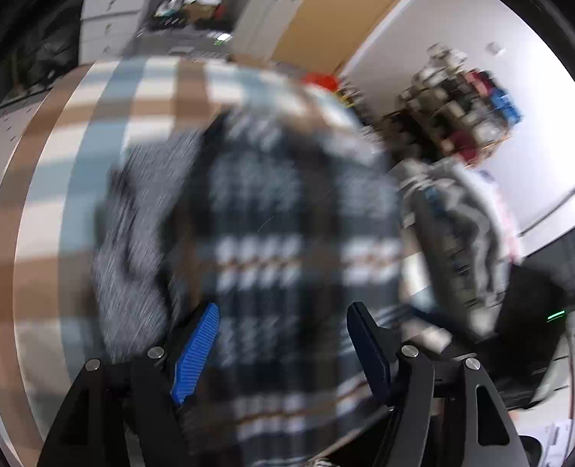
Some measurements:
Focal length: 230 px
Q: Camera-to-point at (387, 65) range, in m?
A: 1.440 metres
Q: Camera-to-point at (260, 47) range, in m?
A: 1.020 metres
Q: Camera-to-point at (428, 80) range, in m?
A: 1.015 metres
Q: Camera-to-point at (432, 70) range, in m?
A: 0.974 metres
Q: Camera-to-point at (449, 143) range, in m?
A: 1.058 metres
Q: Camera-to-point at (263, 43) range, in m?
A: 0.997 metres
